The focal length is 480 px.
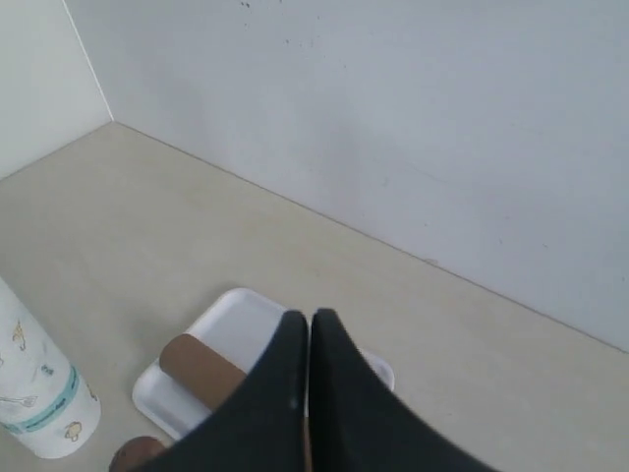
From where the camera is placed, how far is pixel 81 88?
102.0 centimetres

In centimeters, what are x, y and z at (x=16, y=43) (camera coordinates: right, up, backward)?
(-53.8, 30.9, -88.4)

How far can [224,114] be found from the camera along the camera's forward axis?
813 mm

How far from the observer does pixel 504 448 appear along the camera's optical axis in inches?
19.28

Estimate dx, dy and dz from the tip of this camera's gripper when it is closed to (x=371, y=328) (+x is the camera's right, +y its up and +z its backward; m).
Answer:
(0.074, -0.114, -0.497)

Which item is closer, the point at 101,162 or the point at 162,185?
the point at 162,185

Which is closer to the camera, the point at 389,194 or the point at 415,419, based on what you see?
the point at 415,419

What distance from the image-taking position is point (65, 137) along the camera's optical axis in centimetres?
103.2

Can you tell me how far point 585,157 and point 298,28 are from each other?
35.0 cm

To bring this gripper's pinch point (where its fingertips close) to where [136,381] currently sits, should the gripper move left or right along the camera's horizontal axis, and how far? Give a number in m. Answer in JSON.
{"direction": "left", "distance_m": 0.215}

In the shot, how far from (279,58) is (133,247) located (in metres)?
0.387

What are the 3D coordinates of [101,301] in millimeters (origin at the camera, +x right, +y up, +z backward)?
(-305, -125, -705)

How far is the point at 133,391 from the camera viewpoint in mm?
577

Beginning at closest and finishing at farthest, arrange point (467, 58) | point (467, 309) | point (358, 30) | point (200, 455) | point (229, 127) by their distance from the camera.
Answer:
point (200, 455) → point (467, 58) → point (358, 30) → point (467, 309) → point (229, 127)

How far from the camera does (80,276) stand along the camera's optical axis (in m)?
0.750

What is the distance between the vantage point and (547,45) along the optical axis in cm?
41.6

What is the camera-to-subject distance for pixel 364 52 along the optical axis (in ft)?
1.793

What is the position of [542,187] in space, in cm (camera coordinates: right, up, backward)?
(23.3, 2.8, -49.6)

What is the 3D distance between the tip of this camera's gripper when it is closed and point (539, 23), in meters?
0.397

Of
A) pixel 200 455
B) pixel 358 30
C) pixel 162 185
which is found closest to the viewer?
pixel 200 455

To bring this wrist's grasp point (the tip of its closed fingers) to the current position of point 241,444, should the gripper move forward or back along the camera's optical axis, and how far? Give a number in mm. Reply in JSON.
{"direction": "back", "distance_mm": 56}

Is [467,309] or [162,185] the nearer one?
[467,309]

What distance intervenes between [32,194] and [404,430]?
1.045 metres

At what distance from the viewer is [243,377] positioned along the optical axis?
526mm

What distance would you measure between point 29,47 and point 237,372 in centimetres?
75.4

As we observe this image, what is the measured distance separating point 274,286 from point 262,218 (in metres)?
0.157

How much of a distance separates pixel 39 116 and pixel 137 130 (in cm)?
19.2
